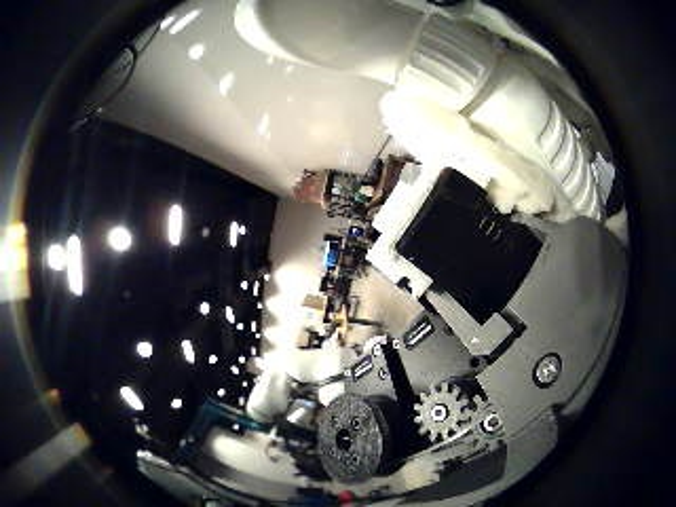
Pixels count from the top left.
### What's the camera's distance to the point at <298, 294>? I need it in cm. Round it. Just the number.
624

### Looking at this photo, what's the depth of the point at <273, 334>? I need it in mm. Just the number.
6347

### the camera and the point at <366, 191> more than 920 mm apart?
Yes

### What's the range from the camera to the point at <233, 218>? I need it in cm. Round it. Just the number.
417

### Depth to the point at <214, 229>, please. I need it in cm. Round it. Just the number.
349

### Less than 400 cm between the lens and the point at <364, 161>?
Yes

